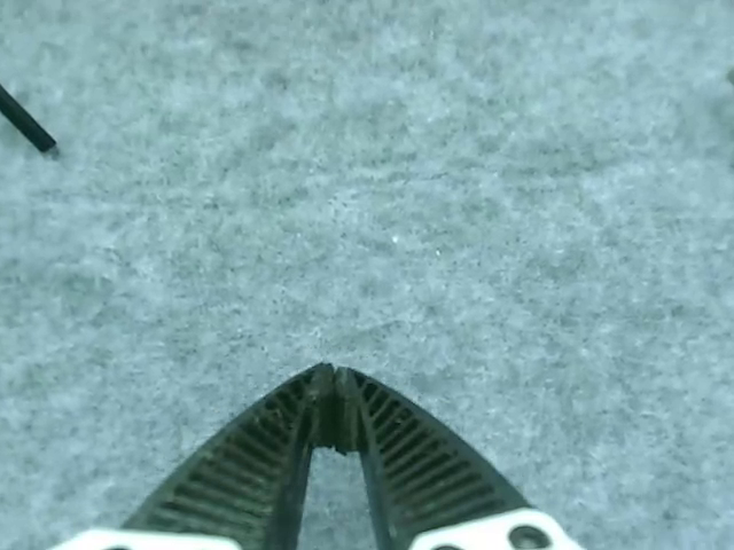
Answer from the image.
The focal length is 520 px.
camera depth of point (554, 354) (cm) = 13.7
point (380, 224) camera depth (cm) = 14.4
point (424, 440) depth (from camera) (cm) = 9.7
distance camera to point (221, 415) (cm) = 13.8
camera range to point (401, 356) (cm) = 13.8
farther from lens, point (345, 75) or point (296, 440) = point (345, 75)
